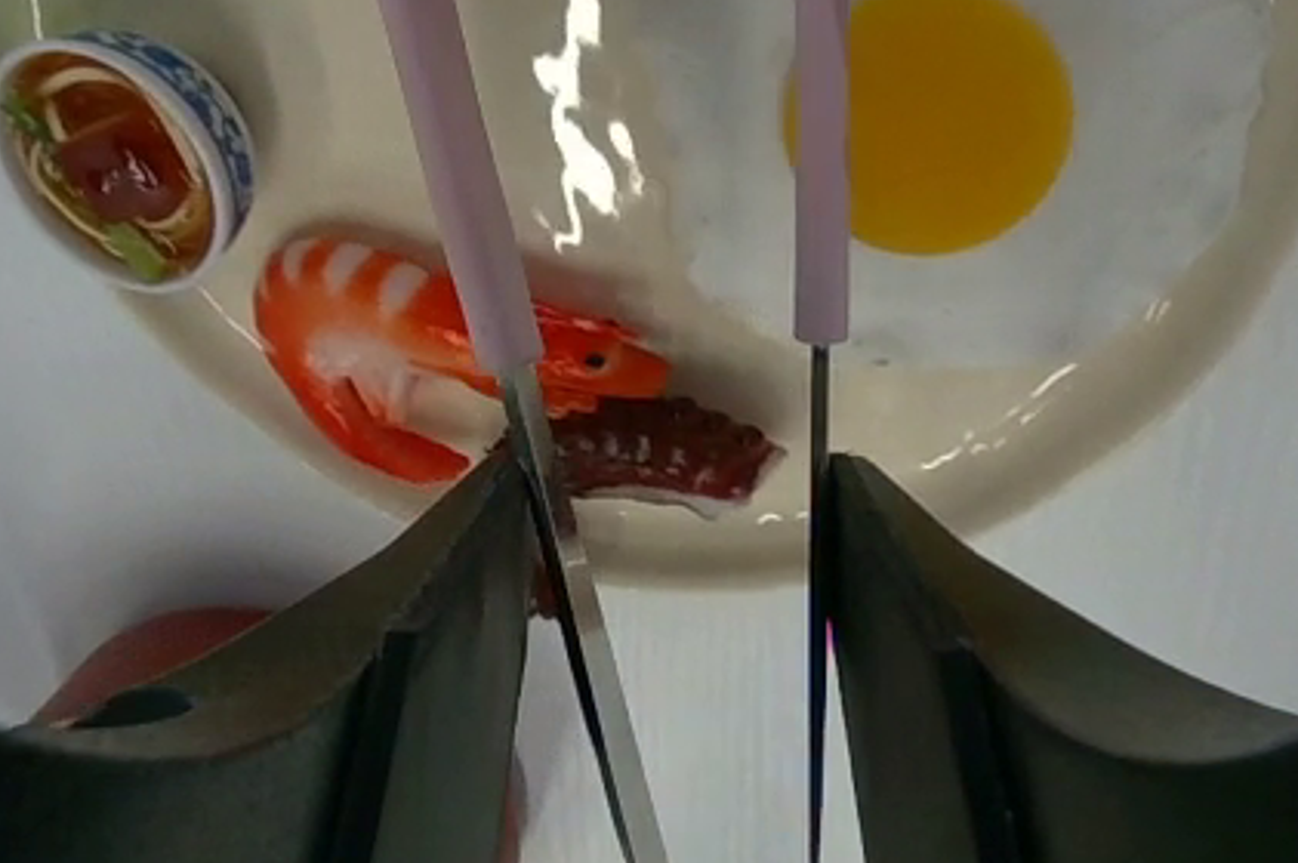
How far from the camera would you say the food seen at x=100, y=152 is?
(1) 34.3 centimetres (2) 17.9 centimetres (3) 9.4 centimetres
2

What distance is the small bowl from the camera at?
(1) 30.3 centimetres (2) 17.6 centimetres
2

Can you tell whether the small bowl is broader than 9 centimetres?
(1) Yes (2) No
2

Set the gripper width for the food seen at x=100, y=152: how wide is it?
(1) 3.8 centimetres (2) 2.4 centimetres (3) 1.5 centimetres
1

